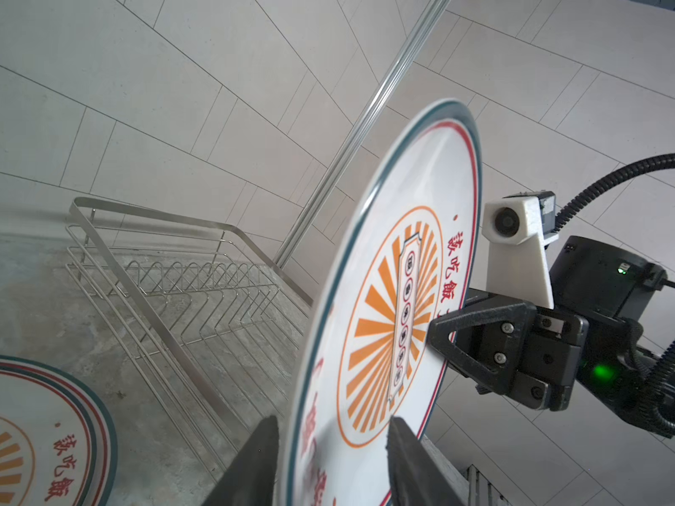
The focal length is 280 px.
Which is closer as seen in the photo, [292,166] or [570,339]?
[570,339]

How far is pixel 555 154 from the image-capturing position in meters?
0.662

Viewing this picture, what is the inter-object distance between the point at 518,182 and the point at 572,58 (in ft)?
0.888

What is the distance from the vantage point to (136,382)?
0.325 m

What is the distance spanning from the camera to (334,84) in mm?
705

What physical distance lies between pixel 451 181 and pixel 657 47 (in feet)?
2.723

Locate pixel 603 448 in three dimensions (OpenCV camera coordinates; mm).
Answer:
(537, 367, 557)

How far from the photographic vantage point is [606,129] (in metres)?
0.629

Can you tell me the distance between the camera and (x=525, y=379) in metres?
0.199

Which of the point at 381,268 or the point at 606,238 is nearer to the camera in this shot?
the point at 381,268

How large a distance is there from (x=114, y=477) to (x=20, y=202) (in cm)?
40.6

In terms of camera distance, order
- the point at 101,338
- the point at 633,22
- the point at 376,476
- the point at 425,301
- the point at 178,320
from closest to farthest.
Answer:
the point at 376,476 → the point at 425,301 → the point at 101,338 → the point at 178,320 → the point at 633,22

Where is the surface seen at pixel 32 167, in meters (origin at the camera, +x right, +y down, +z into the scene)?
(-0.424, -0.112, 0.392)

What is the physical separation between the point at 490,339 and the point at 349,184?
71.0 centimetres

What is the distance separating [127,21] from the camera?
387 mm

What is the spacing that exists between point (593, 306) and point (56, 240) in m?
0.685

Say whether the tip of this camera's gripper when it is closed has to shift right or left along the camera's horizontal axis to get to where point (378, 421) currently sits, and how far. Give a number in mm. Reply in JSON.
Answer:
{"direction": "right", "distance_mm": 23}

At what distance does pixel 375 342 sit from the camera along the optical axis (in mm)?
116

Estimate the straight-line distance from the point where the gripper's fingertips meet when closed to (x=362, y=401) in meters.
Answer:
0.028

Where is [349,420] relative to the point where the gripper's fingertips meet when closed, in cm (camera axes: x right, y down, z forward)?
(0.7, 0.4, 1.4)

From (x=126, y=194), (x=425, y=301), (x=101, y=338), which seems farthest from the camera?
(x=126, y=194)

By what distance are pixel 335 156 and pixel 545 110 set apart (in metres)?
0.523

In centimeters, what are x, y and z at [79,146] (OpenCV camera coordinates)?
(-38.1, -14.6, 42.0)

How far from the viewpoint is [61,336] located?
1.039 ft

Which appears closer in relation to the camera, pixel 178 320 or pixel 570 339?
pixel 570 339

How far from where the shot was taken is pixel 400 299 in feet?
0.431

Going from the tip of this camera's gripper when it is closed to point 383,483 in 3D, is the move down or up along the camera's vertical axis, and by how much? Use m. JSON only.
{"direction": "down", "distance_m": 0.054}
